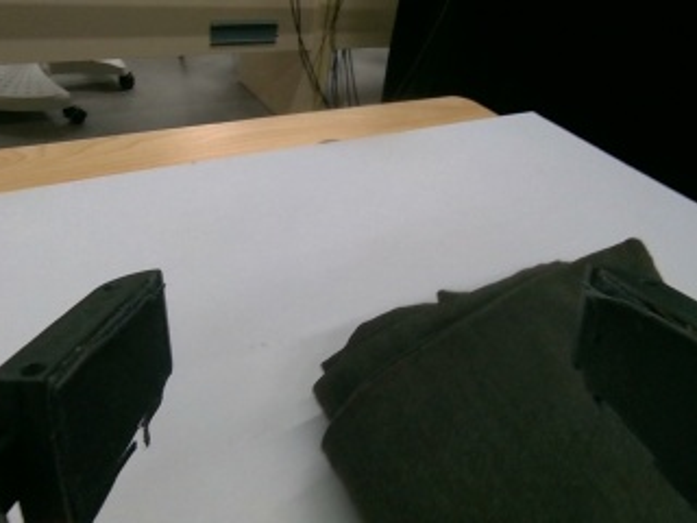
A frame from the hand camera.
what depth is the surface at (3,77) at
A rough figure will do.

1.43 m

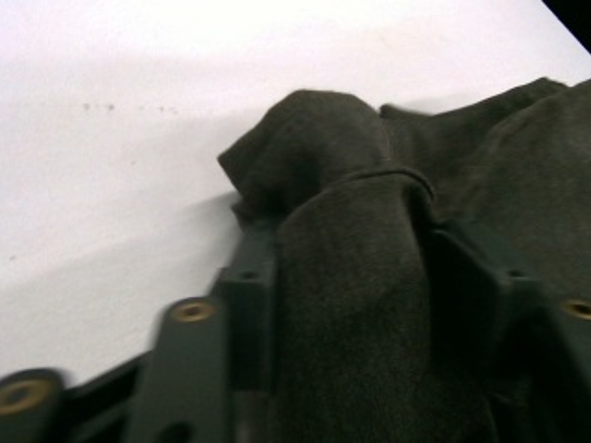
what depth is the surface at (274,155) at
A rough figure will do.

0.10 m

